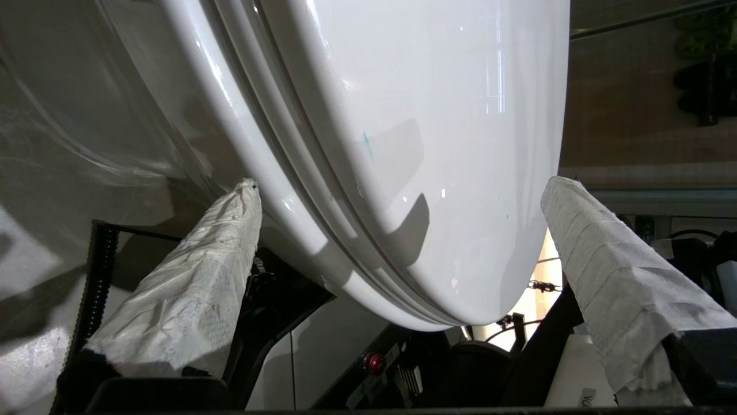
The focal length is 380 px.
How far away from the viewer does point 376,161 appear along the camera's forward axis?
0.428 ft

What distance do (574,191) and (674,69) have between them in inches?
65.07

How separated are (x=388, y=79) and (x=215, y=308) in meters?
0.09

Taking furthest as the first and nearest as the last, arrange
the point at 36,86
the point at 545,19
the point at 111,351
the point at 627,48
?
the point at 627,48, the point at 36,86, the point at 545,19, the point at 111,351

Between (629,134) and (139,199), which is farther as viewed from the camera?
(629,134)

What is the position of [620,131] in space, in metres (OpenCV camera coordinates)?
(0.987, -0.321, 1.447)

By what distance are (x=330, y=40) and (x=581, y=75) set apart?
1726 mm

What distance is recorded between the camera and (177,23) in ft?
0.37

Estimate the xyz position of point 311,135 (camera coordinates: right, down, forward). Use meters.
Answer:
(-0.019, -0.026, 0.127)

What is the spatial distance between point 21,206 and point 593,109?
174.0 centimetres

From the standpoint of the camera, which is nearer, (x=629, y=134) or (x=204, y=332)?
(x=204, y=332)

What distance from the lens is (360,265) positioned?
0.17 metres

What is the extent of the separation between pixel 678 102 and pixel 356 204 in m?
1.66

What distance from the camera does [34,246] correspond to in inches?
15.98

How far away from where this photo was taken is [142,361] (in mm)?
67

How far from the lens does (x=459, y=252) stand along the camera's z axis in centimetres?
18.9

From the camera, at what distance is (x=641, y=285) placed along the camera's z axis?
3.11 inches

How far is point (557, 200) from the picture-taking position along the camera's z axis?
0.375 feet

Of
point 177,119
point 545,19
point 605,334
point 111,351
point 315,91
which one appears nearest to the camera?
point 111,351

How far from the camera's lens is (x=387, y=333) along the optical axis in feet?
1.59

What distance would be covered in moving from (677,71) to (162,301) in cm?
174.5

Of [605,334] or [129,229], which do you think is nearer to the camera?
[605,334]

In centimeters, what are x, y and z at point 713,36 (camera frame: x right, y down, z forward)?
(114.2, -58.6, 122.6)
